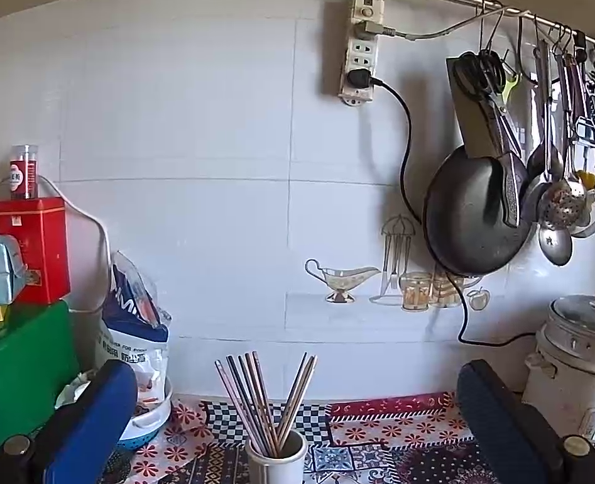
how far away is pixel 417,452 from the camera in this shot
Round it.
0.61 meters
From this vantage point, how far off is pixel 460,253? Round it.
0.61 meters
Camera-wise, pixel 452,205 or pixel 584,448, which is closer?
Pixel 584,448
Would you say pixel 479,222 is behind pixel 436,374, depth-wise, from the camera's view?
No
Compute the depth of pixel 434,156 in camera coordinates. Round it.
0.65 meters
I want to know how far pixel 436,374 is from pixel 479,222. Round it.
0.34 meters
